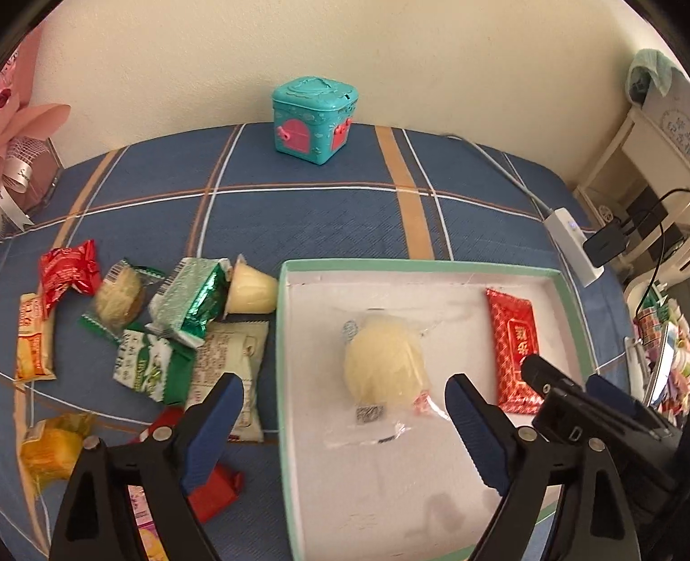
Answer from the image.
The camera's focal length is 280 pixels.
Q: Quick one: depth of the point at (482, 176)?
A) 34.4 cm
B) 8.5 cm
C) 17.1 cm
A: A
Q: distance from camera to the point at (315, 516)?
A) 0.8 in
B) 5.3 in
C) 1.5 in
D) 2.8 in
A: B
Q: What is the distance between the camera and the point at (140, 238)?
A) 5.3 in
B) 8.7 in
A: B
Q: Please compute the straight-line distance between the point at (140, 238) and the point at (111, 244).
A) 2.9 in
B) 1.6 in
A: B
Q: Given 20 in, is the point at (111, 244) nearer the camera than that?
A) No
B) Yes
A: B
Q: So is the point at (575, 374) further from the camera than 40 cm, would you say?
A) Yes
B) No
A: B
